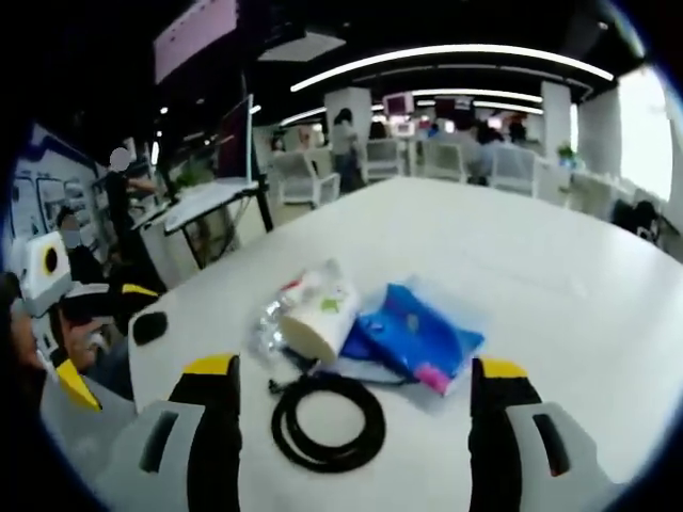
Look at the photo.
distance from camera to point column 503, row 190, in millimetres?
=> 1762 millimetres
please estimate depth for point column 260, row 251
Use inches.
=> 20.4 inches
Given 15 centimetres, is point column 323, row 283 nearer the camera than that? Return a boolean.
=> False
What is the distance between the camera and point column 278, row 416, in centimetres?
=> 17.6 centimetres
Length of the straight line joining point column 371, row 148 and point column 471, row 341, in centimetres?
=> 283.5 centimetres
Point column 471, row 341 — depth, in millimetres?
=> 176 millimetres
